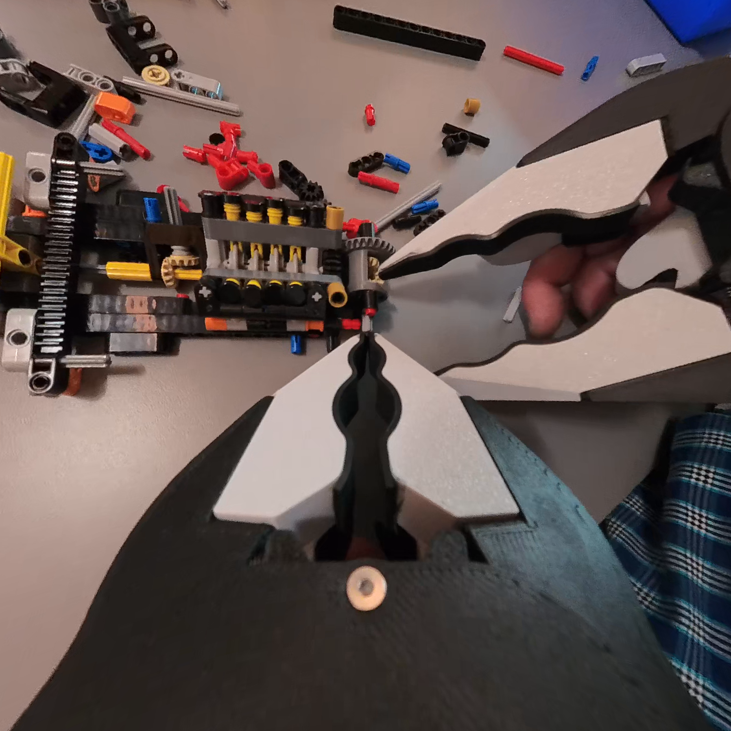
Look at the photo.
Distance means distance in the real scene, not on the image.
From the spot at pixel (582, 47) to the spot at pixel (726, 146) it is 10.2 inches.
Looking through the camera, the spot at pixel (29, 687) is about 4.1 inches away.
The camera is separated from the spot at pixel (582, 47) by 9.9 inches.
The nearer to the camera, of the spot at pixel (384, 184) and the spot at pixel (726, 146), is the spot at pixel (726, 146).
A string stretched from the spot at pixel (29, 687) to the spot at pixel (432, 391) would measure 6.4 inches.
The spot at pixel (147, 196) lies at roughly 5.6 inches from the camera.
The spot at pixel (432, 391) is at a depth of 3.8 inches.
